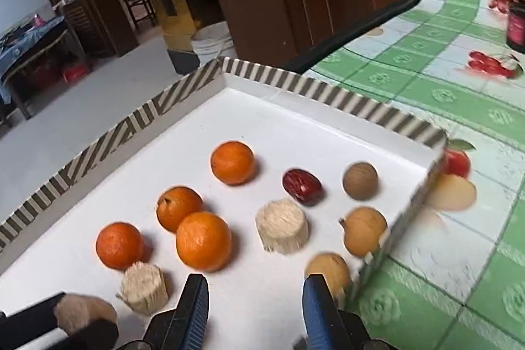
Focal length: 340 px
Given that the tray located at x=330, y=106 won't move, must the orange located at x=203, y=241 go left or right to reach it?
Right
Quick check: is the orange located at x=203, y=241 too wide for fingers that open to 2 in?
No
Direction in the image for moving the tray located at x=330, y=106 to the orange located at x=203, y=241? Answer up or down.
Down
